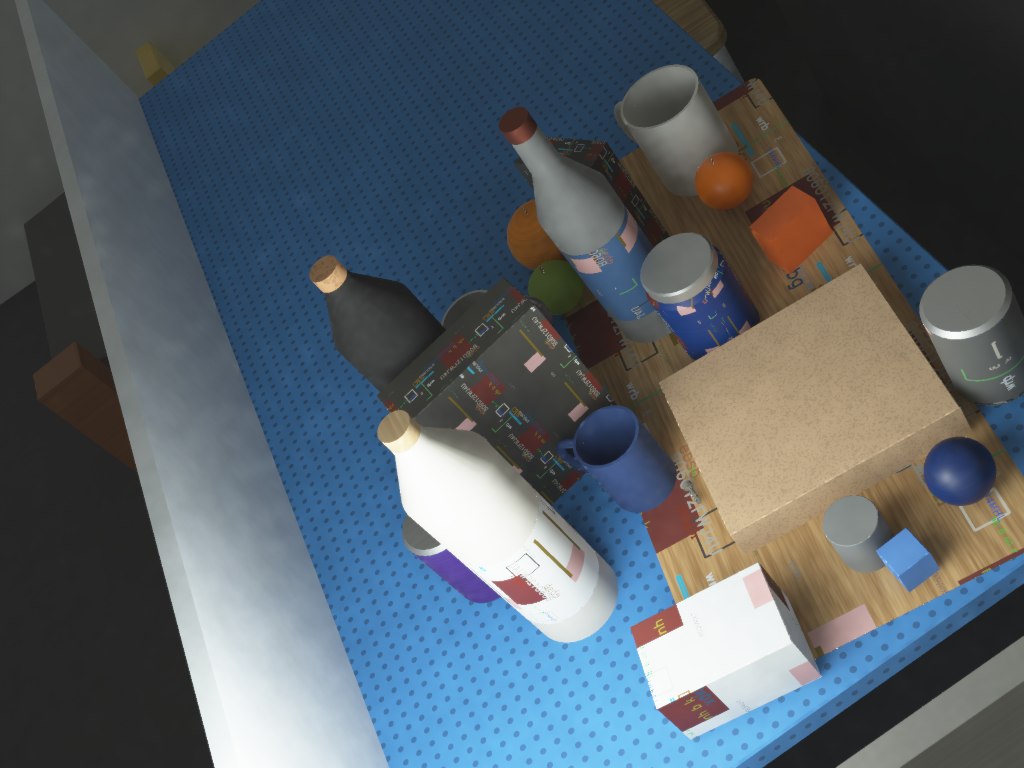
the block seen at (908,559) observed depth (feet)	3.6
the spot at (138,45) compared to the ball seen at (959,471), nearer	ball seen at (959,471)
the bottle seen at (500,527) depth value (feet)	3.7
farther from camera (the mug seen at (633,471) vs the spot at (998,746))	mug seen at (633,471)
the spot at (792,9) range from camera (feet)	8.5
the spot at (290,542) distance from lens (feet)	4.8
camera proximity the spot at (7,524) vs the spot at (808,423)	spot at (808,423)
